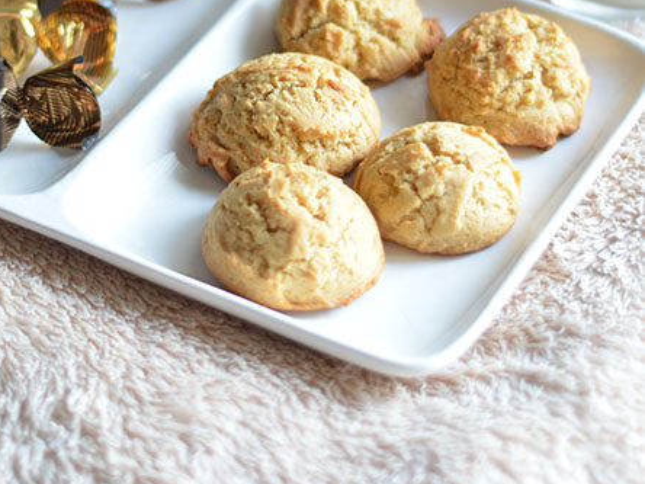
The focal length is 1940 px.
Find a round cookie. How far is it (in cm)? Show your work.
Location: (285, 117)
Opposite edges: (192, 122), (378, 109)
Size in the image = sqrt((378 - 192)**2 + (122 - 109)**2) = 186 px
Real size ~ 4.6 cm
Depth = focal length * real size / size in the image = 1940 * 4.6 / 186 = 48.0 cm
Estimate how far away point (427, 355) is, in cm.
43.7
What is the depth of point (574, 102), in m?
0.483
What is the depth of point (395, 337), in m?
0.444
